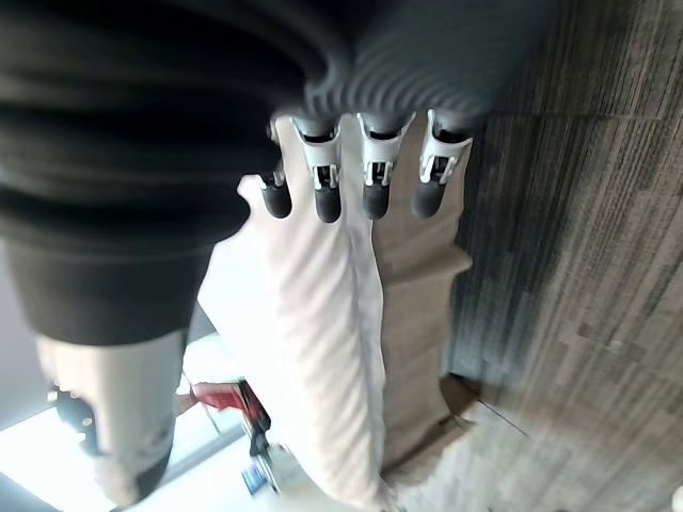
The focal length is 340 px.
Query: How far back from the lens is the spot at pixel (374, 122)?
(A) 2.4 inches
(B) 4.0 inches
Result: B
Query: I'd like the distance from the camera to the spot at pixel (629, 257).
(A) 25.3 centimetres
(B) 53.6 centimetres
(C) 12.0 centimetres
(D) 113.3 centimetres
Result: B
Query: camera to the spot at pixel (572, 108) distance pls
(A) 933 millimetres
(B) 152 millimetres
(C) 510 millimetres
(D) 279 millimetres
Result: C
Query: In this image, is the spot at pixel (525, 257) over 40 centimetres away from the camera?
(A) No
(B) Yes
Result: B
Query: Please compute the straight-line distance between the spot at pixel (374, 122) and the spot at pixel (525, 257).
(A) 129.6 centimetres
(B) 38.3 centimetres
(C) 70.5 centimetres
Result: C
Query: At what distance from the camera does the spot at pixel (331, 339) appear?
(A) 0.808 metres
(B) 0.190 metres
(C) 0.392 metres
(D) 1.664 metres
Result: C
